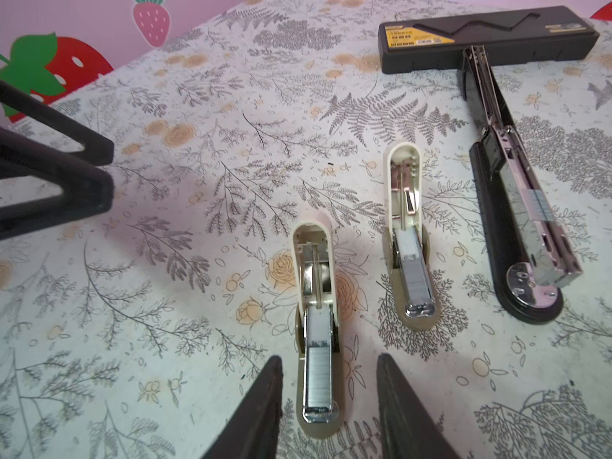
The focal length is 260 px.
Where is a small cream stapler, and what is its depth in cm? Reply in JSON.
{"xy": [407, 236], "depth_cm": 17.8}
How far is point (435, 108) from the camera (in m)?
0.290
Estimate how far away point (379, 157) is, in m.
0.255
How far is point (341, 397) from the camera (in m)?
0.143
